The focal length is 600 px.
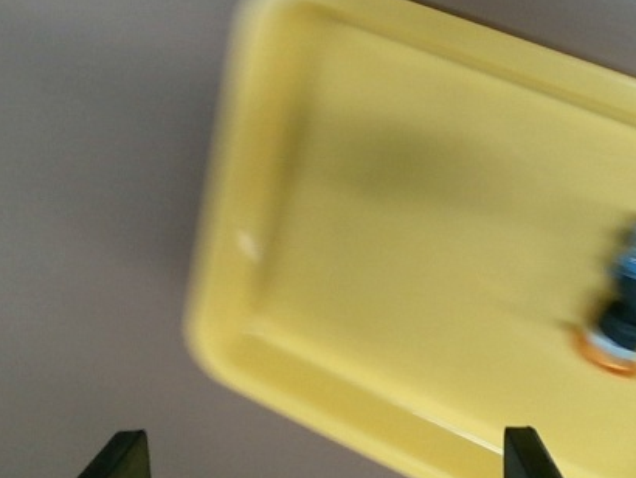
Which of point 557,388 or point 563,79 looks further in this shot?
point 557,388

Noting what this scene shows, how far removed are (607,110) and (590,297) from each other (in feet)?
0.333

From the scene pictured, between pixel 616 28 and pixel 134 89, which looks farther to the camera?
pixel 134 89

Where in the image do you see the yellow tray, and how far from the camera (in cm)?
(379, 388), 39.4 cm

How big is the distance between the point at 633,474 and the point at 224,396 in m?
0.280

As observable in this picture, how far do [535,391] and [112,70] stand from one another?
1.074ft

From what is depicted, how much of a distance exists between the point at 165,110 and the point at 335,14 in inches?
5.38

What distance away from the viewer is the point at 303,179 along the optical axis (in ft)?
1.175

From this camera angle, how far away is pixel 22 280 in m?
0.501

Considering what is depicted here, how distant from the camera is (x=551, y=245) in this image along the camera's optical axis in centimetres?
31.1

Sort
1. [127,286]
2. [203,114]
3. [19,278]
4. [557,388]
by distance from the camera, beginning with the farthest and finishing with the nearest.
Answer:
[19,278] > [127,286] > [203,114] > [557,388]

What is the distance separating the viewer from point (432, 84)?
1.003 ft

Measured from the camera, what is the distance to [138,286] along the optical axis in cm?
45.0

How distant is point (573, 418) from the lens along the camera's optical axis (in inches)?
13.55

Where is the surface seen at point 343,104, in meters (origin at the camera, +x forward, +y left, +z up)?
(0.330, -0.014, 0.074)

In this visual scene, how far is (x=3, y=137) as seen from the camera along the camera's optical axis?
449 mm

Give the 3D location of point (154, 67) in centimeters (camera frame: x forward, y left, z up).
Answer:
(37.4, 10.0, 10.6)

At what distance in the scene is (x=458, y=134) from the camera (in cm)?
31.0
